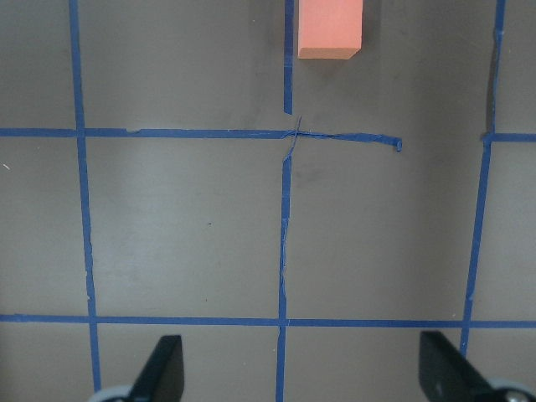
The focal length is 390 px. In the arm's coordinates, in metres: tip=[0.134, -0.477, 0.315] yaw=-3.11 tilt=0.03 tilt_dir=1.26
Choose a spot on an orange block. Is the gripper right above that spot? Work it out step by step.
Orange block: pixel (330, 24)
Going straight down, the gripper lands at: (283, 216)
Offset right in the picture ≈ 0.046 m
Offset up in the picture ≈ 0.202 m
Picture right, in the arm's axes = (cos(yaw), sin(yaw)) = (cos(-3.11), sin(-3.11)) = (-1.000, -0.032)
Picture up, in the arm's axes = (-sin(yaw), cos(yaw)) = (0.032, -1.000)
Move = offset right · picture right + offset up · picture up = 0.046 · (-1.000, -0.032) + 0.202 · (0.032, -1.000) = (-0.040, -0.203) m
Goal = tip + move = (0.134, -0.477) + (-0.040, -0.203) = (0.094, -0.680) m
Length of the move = √((-0.040)² + (-0.203)²) = 0.207 m
Lined up (within 0.02 m)? 0.207 ≥ 0.02, so no
